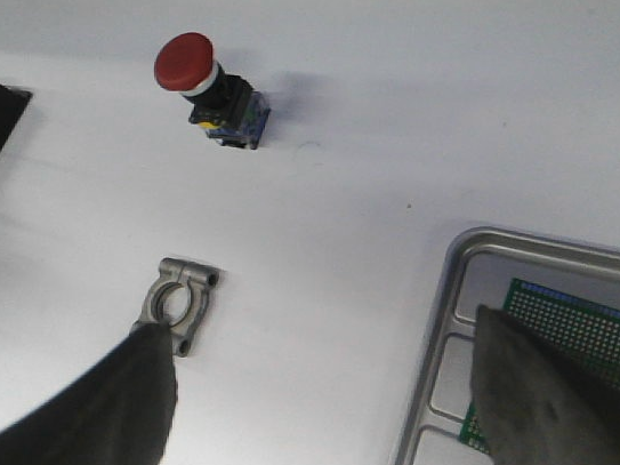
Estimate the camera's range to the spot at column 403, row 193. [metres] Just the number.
0.317

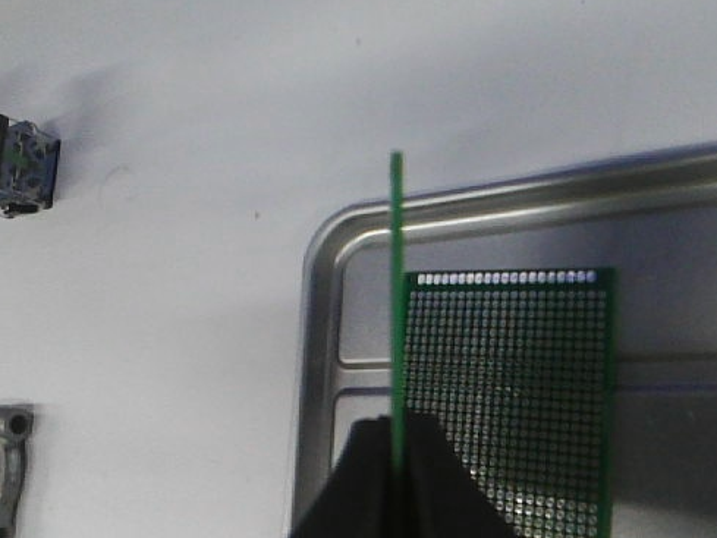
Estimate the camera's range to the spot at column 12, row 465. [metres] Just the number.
0.276

